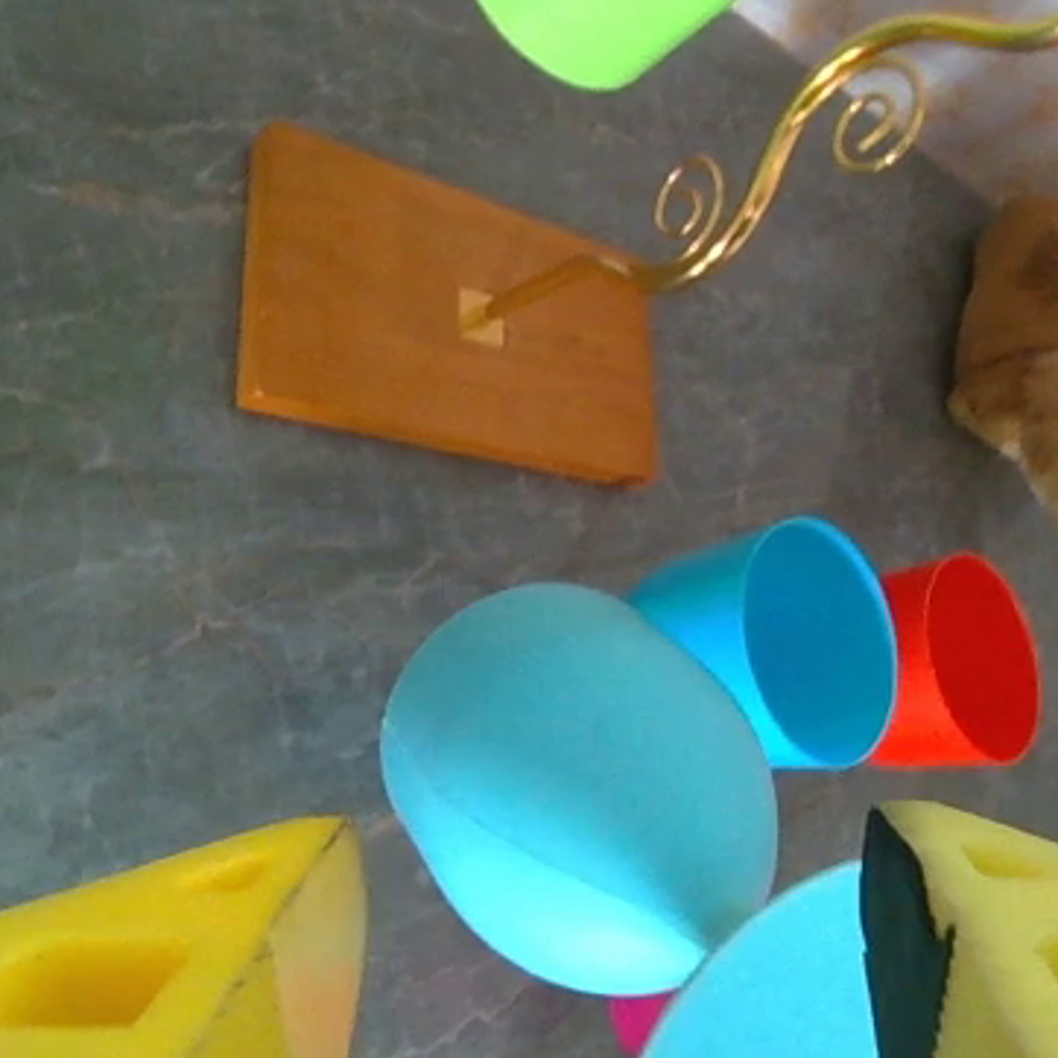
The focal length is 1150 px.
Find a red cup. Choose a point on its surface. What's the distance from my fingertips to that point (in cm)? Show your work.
Where the fingertips would meet: at (617, 866), depth ≈ 9.4 cm
Red cup: at (963, 641), depth ≈ 47.9 cm
Forward = object depth − fingertip depth = 47.9 − 9.4 = 38.5 cm
Right of the fingertips ≈ 14.9 cm
Down from the fingertips ≈ 4.9 cm
Straight-line distance = √(forward² + right² + down²) = √(38.5² + 14.9² + 4.9²) = 41.6 cm
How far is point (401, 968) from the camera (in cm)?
42.9
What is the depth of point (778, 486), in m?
0.665
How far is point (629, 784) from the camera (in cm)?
22.2
